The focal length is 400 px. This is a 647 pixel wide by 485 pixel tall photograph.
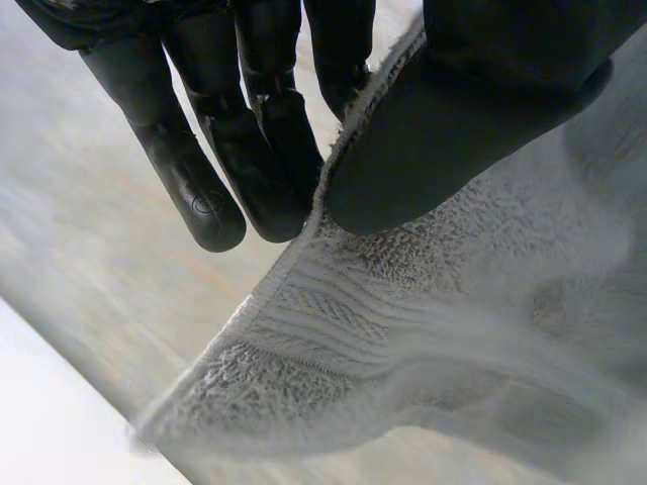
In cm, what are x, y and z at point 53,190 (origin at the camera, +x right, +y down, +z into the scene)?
(-44.8, -9.2, 64.9)

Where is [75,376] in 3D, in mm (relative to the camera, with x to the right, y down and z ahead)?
(-363, 190, 572)

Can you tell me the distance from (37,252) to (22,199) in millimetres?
102

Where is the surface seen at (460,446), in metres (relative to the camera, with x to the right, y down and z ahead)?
(0.162, 0.239, 0.469)

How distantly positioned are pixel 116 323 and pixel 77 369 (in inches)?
3.47

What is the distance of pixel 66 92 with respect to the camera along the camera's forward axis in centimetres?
68.3

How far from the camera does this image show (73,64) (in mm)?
692

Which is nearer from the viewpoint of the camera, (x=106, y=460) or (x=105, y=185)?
(x=106, y=460)

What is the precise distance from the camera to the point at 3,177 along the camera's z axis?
2.208ft

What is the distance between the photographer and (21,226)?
2.119 feet

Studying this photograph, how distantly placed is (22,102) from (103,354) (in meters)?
0.480

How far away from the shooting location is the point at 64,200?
2.104 feet

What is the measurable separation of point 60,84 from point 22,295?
36.9 centimetres

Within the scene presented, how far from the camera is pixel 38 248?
0.632 metres

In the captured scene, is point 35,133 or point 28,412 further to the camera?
point 35,133

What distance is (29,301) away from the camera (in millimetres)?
615

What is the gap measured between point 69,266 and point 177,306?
201mm

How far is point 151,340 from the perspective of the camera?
1.859 feet

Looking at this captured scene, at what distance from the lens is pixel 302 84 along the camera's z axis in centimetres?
60.5

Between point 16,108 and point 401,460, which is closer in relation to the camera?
point 401,460

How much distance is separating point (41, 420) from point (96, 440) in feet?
0.240
